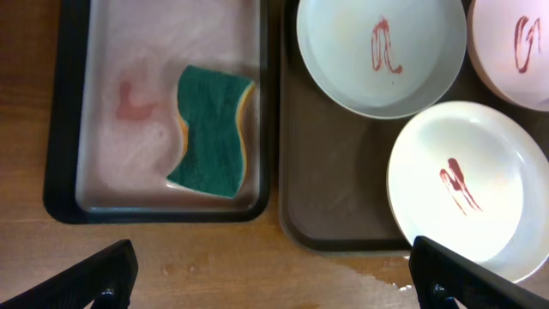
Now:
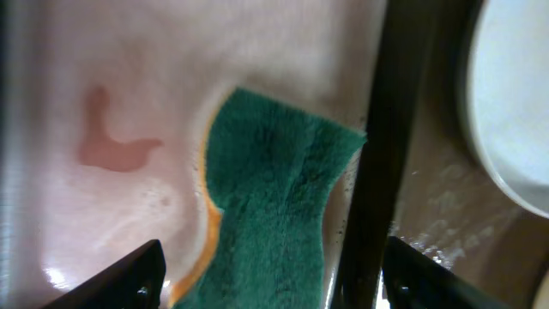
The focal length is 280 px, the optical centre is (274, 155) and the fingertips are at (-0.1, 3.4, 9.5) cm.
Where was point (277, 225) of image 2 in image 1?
[215, 127]
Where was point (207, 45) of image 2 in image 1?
[176, 57]
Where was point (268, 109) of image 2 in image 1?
[203, 73]
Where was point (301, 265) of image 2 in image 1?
[230, 147]
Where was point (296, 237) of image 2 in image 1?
[224, 130]
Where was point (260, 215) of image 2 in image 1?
[206, 121]
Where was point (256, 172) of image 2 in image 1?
[201, 103]
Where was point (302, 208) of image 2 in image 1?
[225, 116]
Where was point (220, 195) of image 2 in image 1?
[184, 112]
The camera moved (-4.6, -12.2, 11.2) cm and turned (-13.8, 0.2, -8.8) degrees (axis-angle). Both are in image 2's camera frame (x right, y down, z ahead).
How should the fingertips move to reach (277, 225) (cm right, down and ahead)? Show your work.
In image 1: (215, 127)
Lens distortion: small
With the camera's turn undone = (215, 127) rotated by (13.8, -0.2, 8.8) degrees = (221, 46)
Shift in y = 46 - 225 = -179 px
Pixels from centre = 46 - 155 = -109 px
Depth = (focal length * move down - pixels from centre * move ahead) / shift = (280 * (-12.2) - (-109) * 11.2) / (-179) = (-3416 - (-1220.8)) / (-179) = -2195.2 / (-179) = 12.3 cm
Right of the camera = (x - centre x) * depth / focal length = (277 - 274) * 12.3 / 280 = 0.1 cm
Down from the camera = (y - centre y) * depth / focal length = (225 - 155) * 12.3 / 280 = 3.1 cm
Offset = (right, down, depth) - fingertips = (0.1, 3.1, 12.3) - (-0.1, 3.4, 9.5) = (0.2, -0.3, 2.8) cm
If I closed now, would that point be between the fingertips? no
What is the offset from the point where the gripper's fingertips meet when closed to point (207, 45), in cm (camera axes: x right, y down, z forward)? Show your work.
In image 1: (176, 57)
Lens distortion: small
With the camera's turn undone = (176, 57) rotated by (13.8, -0.2, 8.8) degrees = (186, -44)
Shift in y = -44 - 45 = -89 px
Pixels from centre = -44 - 155 = -199 px
Depth = (focal length * move down - pixels from centre * move ahead) / shift = (280 * (-12.2) - (-199) * 11.2) / (-89) = (-3416 - (-2228.8)) / (-89) = -1187.2 / (-89) = 13.3 cm
Right of the camera = (x - centre x) * depth / focal length = (207 - 274) * 13.3 / 280 = -3.2 cm
Down from the camera = (y - centre y) * depth / focal length = (45 - 155) * 13.3 / 280 = -5.2 cm
Offset = (right, down, depth) - fingertips = (-3.2, -5.2, 13.3) - (-0.1, 3.4, 9.5) = (-3.1, -8.6, 3.8) cm
If I closed now, would that point be between the fingertips? no
